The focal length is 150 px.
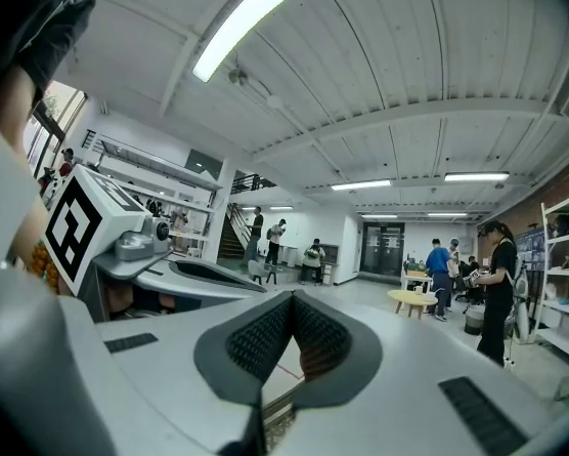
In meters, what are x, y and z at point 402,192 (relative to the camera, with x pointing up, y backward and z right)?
(0.919, -3.408, 3.166)

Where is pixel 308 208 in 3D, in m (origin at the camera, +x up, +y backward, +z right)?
(0.709, -5.557, 0.877)

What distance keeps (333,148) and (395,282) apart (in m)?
5.372

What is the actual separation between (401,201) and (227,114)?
16.575 ft

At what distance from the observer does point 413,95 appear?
1024mm

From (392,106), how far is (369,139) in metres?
0.712

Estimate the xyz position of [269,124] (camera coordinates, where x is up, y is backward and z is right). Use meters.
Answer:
(1.641, -2.155, -0.259)

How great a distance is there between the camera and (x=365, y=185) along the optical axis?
268.6 cm

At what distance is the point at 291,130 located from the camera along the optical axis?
222.1 centimetres

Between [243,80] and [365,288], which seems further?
[365,288]

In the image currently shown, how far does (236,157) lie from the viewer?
2959mm

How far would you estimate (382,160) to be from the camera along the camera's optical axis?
7.842ft

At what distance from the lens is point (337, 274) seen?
461.9cm

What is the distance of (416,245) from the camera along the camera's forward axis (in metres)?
4.392

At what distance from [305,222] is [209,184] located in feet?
12.505

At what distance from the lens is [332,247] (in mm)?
4851

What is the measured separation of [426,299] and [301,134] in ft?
9.359

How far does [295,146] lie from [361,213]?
156.06 inches

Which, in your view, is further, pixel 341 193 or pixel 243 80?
pixel 341 193

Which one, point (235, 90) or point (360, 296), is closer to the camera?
point (235, 90)

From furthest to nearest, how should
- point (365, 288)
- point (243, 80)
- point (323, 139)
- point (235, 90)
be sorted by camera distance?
point (365, 288) → point (323, 139) → point (235, 90) → point (243, 80)

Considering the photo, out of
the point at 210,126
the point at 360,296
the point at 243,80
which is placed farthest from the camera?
the point at 360,296

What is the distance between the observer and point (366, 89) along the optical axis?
3.929ft
